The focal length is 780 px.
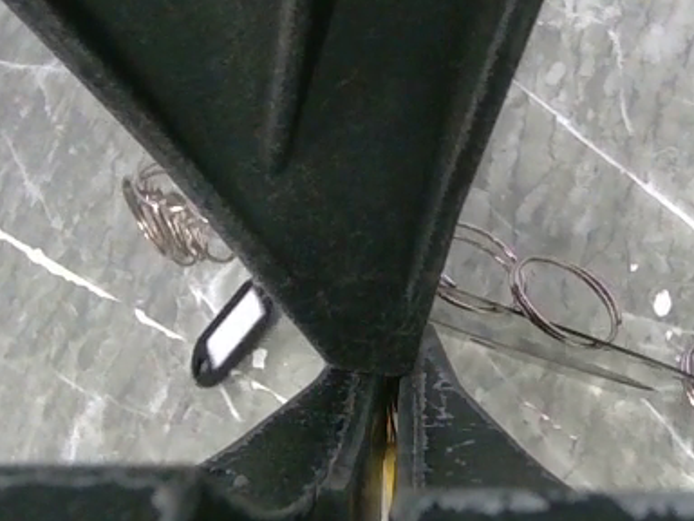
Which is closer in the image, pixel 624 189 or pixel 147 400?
pixel 624 189

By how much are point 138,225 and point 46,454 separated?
97mm

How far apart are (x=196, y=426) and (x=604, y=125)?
182 millimetres

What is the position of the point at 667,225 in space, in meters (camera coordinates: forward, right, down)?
(0.246, 0.105, -0.012)

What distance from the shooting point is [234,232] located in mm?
96

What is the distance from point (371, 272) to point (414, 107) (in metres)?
0.023

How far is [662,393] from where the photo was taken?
22.8 cm

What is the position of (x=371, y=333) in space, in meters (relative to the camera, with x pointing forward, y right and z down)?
(0.105, 0.004, 0.010)

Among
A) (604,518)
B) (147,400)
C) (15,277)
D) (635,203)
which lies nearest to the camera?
(604,518)

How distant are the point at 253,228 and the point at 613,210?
0.190 m

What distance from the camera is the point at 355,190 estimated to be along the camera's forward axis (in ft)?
0.308

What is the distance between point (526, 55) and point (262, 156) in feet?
0.746

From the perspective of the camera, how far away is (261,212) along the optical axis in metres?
0.095

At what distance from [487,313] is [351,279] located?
167 mm

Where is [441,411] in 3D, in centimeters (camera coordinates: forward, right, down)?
(9.6, 1.2, 1.9)

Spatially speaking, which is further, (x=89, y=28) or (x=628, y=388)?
(x=628, y=388)

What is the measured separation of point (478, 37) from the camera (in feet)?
0.273

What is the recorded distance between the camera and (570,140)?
0.894 ft

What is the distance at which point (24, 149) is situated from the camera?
0.386m

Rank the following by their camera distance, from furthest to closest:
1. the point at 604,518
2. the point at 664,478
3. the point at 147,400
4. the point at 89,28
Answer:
the point at 147,400, the point at 664,478, the point at 89,28, the point at 604,518

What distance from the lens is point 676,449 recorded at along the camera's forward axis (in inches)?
8.68

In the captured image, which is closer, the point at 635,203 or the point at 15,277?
the point at 635,203

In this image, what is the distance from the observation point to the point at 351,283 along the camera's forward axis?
101 millimetres
